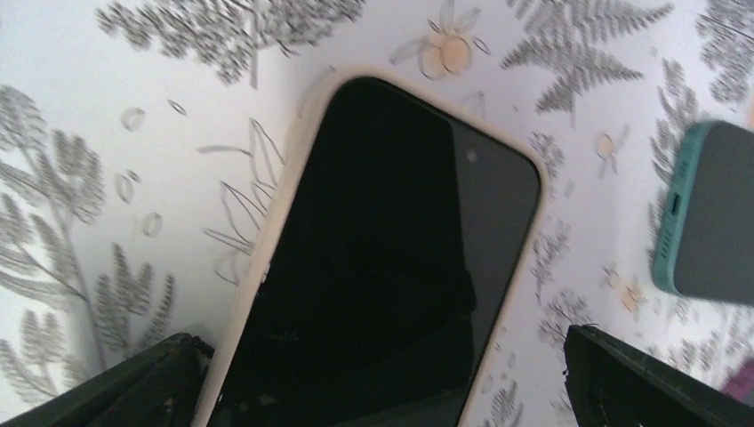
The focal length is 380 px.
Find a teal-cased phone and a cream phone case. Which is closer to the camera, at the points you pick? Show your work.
Teal-cased phone: pixel (711, 213), depth ≈ 15.1 cm
Cream phone case: pixel (382, 240), depth ≈ 10.5 cm
Compare the depths: 10.5 < 15.1
Closer to the camera: cream phone case
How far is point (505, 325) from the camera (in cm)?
13.1
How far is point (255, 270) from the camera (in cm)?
9.7
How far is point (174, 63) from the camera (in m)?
0.087
